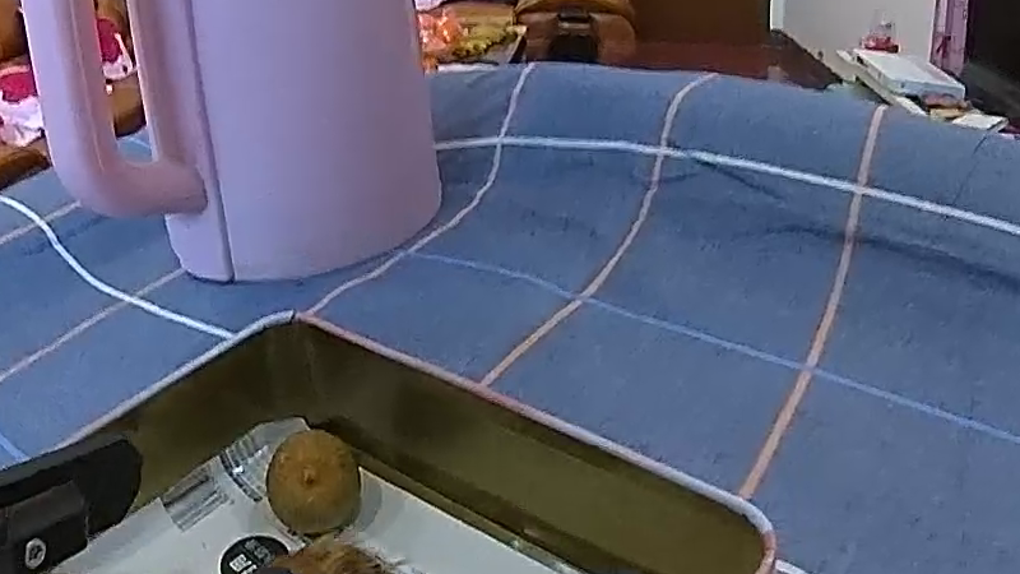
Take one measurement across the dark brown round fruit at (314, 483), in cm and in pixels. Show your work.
True span ≈ 2.4 cm
Edges: (267, 483), (360, 483)
Span in the image = 360 - 267 = 93 px
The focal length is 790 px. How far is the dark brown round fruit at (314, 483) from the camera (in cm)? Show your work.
Distance = focal length × true span / span in the image = 790 × 2.4 / 93 = 20.4 cm
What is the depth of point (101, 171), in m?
0.263
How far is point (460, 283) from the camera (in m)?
0.314
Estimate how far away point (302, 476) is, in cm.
19.7
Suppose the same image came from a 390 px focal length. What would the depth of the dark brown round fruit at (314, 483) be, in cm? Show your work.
Distance = focal length × true span / span in the image = 390 × 2.4 / 93 = 10.1 cm
